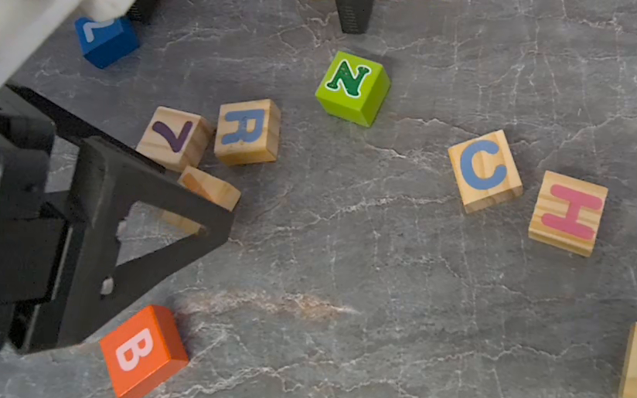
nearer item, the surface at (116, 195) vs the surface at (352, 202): surface at (116, 195)
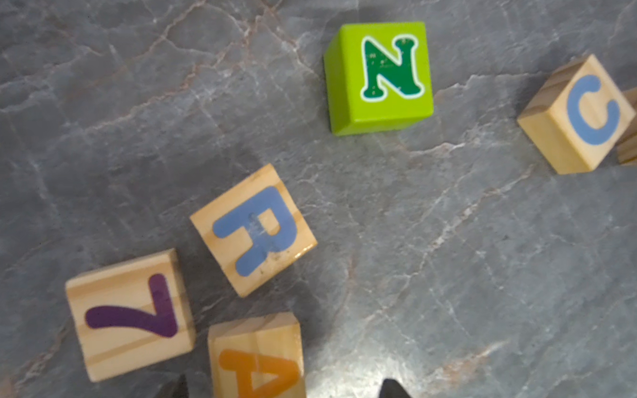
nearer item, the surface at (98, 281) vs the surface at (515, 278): surface at (98, 281)
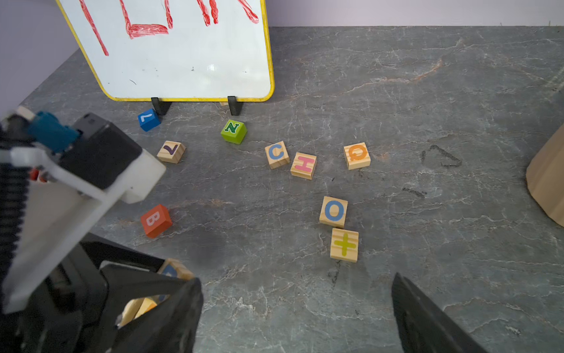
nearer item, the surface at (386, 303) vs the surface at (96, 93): surface at (386, 303)
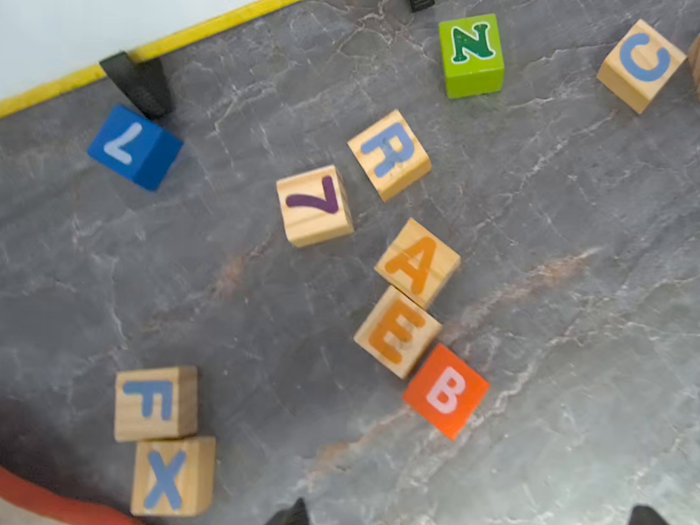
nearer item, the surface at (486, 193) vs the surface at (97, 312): surface at (486, 193)
